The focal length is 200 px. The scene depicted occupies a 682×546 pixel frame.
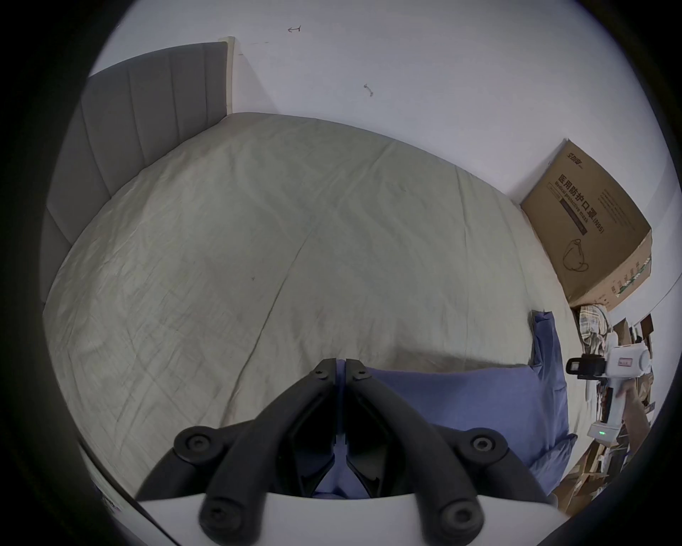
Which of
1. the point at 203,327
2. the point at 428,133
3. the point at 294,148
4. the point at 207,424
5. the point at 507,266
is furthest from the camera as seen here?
the point at 428,133

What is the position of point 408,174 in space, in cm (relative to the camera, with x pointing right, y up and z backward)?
(18.6, 27.6, -49.6)

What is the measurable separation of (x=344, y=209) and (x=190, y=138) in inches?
24.89

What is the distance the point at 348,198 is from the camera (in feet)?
1.19

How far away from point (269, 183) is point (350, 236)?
0.633ft

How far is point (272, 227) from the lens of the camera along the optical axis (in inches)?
11.28

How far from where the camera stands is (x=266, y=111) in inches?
25.42

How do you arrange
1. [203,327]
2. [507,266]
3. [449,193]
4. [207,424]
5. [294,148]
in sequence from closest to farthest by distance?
1. [207,424]
2. [203,327]
3. [507,266]
4. [294,148]
5. [449,193]

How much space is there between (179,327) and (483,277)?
49.8 centimetres

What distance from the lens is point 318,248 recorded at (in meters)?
0.28

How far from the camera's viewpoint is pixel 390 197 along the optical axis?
0.40 meters

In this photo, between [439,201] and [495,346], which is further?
[439,201]

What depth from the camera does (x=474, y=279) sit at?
0.32m

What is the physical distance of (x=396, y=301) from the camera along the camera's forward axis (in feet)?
0.86

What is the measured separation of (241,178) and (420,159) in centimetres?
58.3

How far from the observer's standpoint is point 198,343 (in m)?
0.18

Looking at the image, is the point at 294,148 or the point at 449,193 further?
the point at 449,193

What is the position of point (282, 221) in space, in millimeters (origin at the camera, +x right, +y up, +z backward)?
(-91, 81, -297)

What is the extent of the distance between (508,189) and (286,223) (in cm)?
107.9

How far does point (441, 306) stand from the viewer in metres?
0.27

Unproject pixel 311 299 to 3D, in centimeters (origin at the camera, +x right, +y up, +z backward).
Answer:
(-3.6, -3.1, -23.7)

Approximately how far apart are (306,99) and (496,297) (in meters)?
0.91

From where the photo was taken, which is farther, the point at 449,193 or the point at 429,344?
the point at 449,193
